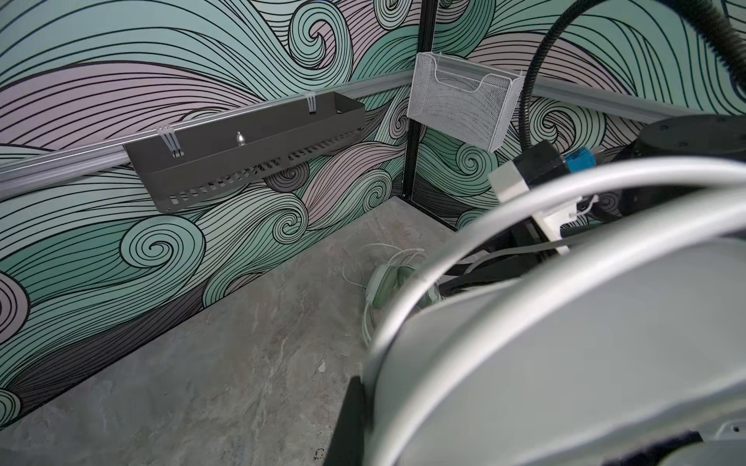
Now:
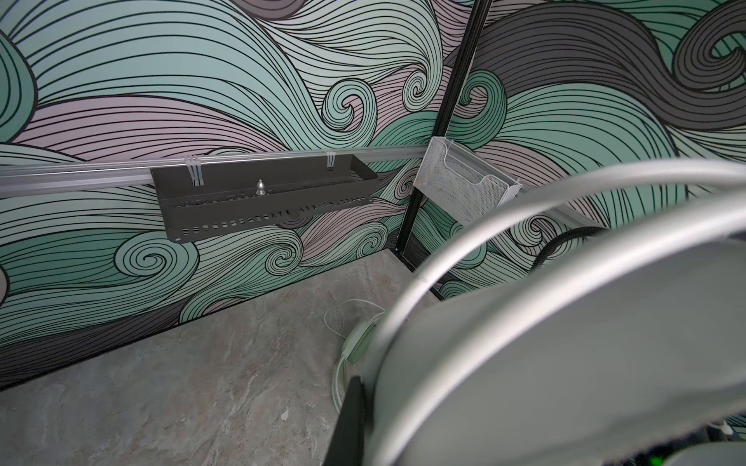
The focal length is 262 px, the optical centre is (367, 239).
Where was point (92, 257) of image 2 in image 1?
[98, 254]
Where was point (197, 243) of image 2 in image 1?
[198, 223]
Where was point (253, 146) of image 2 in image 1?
[225, 103]
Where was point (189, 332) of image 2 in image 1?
[214, 313]
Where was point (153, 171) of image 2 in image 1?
[126, 147]
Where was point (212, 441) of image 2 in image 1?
[258, 402]
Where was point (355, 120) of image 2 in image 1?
[328, 52]
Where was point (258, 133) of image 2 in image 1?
[227, 87]
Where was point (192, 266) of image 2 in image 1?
[200, 248]
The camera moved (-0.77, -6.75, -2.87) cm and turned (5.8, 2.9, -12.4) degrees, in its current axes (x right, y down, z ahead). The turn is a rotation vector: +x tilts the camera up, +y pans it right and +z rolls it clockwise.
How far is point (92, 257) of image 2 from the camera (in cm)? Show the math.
Same point in image 1: (98, 254)
Lens distortion: small
With the camera's turn undone = (98, 254) rotated by (-5.8, -2.9, 12.4) degrees = (70, 219)
Disparity in y = 219 - 257 = -38 px
Pixels from centre = 219 - 239 = -20 px
Depth = (focal length * move down - pixels from centre * move ahead) / disparity = (262 * (-6.75) - (-20) * (-2.87)) / (-38) = (-1768.5 - 57.4) / (-38) = -1825.9 / (-38) = 48.1 cm
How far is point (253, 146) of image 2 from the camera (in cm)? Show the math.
Same point in image 1: (225, 103)
Lens distortion: small, but non-square pixels can throw off triangulation
Estimated depth ~ 54.5 cm
